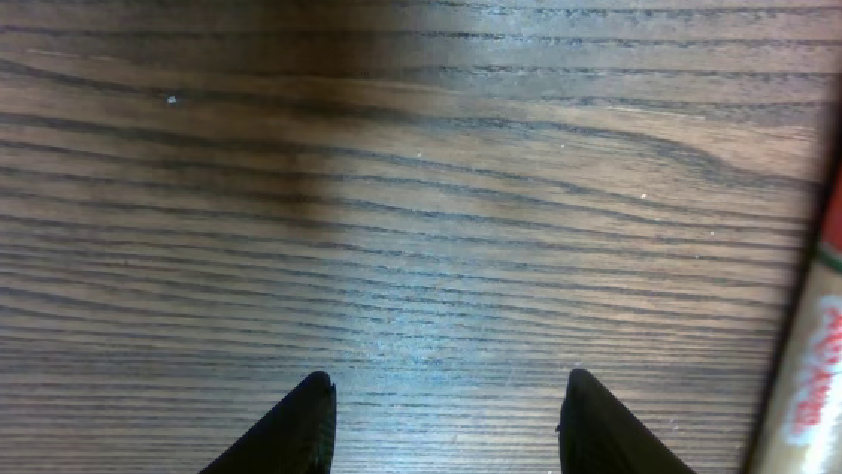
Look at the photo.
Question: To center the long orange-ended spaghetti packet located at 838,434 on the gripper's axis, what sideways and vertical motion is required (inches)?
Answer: 4.9 in right and 2.0 in down.

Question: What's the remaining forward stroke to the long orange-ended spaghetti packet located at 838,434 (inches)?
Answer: 1.4 in.

